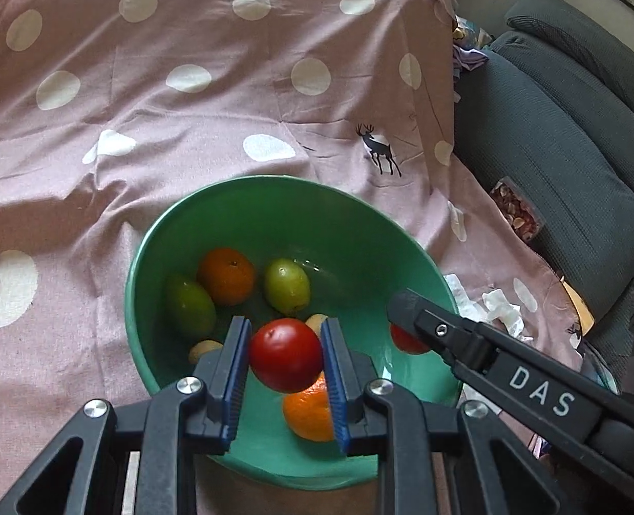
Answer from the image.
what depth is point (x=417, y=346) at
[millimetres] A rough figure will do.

140

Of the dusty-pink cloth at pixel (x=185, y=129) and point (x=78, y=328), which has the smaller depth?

point (x=78, y=328)

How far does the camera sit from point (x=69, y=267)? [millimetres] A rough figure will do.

186

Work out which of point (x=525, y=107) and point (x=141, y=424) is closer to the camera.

point (x=141, y=424)

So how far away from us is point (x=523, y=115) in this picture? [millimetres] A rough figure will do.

541

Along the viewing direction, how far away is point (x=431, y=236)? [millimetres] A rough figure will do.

370

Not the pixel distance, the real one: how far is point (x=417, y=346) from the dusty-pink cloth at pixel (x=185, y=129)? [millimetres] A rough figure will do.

349

